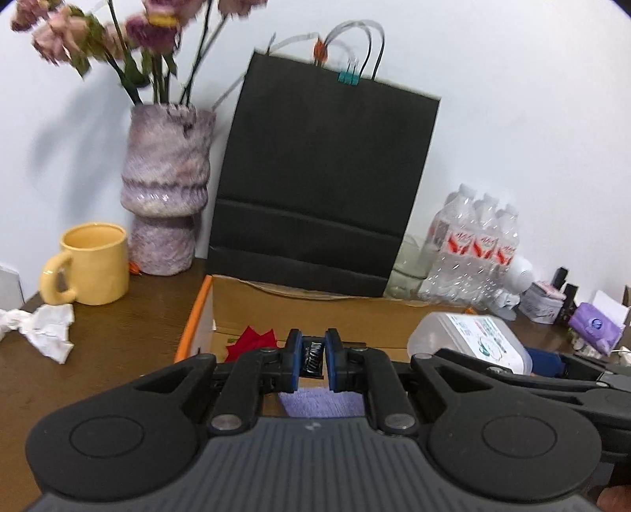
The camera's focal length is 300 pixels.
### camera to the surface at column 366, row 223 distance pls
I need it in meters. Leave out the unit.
0.382

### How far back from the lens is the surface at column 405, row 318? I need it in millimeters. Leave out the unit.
345

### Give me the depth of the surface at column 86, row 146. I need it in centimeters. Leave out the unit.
39.4

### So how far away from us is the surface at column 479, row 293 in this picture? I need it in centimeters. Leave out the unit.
54.6

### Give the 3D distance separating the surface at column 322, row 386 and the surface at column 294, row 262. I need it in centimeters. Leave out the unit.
17.6

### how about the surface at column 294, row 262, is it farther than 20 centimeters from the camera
Yes.

